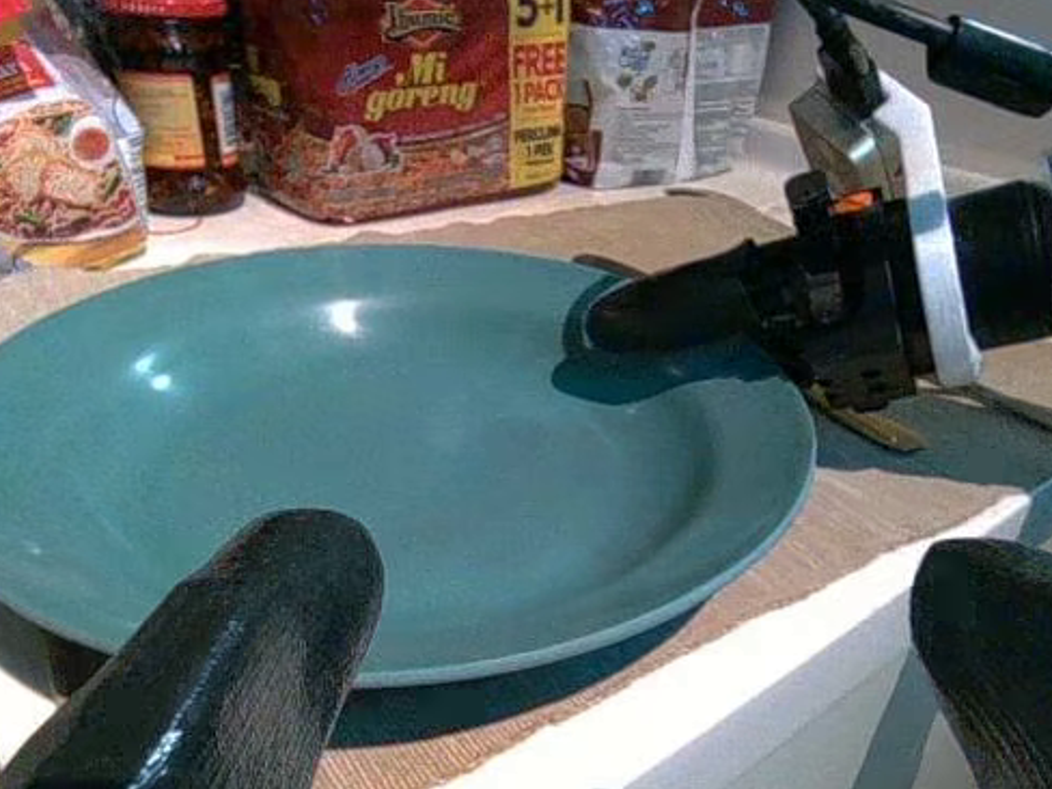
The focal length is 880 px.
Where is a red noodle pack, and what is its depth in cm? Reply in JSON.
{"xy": [399, 87], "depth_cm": 46.0}
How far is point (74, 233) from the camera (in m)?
0.385
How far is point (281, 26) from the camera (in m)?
0.431
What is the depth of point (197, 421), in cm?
26.6
